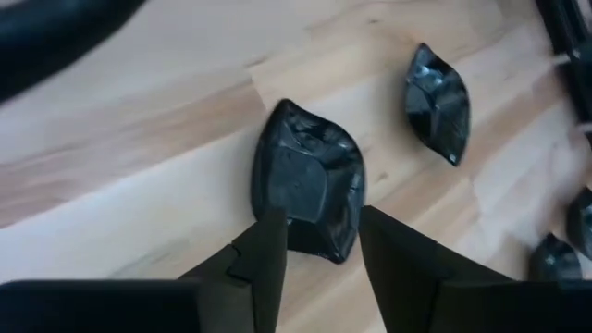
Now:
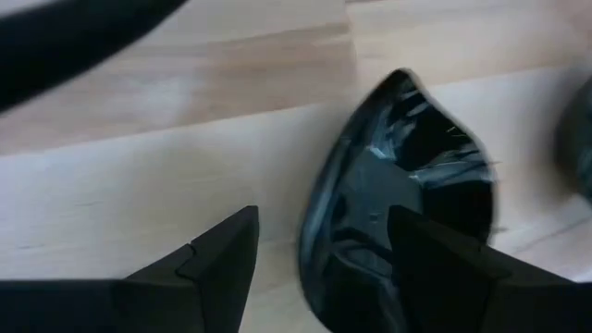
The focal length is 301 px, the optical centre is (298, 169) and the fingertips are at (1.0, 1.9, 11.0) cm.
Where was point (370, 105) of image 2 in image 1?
[270, 123]
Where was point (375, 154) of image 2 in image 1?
[287, 147]
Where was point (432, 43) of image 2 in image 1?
[306, 76]
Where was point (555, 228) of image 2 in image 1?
[419, 168]
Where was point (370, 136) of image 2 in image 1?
[274, 139]
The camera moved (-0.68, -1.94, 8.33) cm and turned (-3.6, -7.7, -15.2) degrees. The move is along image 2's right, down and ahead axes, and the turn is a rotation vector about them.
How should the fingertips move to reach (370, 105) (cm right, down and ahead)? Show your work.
In image 1: (270, 123)
Lens distortion: small
With the camera's turn undone = (270, 123) rotated by (3.6, 7.7, 15.2) degrees = (326, 103)
Disparity in x = 326 - 370 = -44 px
Pixels from centre = 326 - 298 = 28 px
Depth = (focal length * move right - pixels from centre * move ahead) / disparity = (301 * (-0.68) - 28 * 8.33) / (-44) = (-204.68 - 233.24) / (-44) = -437.92 / (-44) = 10.0 cm
Right of the camera = (x - centre x) * depth / focal length = (370 - 298) * 10.0 / 301 = 2.4 cm
Down from the camera = (y - centre y) * depth / focal length = (105 - 169) * 10.0 / 301 = -2.1 cm
From the fingertips = (right, down, depth) - fingertips = (2.4, -2.1, 10.0) - (1.0, 1.9, 11.0) = (1.4, -4.0, -1.0) cm
Between the fingers? no
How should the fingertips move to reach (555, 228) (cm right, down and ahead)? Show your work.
In image 1: (419, 168)
Lens distortion: small
With the camera's turn undone = (419, 168) rotated by (3.6, 7.7, 15.2) degrees = (467, 188)
Disparity in x = 467 - 555 = -88 px
Pixels from centre = 467 - 298 = 169 px
Depth = (focal length * move right - pixels from centre * move ahead) / disparity = (301 * (-0.68) - 169 * 8.33) / (-88) = (-204.68 - 1407.77) / (-88) = -1612.45 / (-88) = 18.3 cm
Right of the camera ≈ 15.9 cm
Down from the camera ≈ 3.7 cm
From the fingertips = (right, down, depth) - fingertips = (15.9, 3.7, 18.3) - (1.0, 1.9, 11.0) = (14.9, 1.8, 7.3) cm
Between the fingers? no
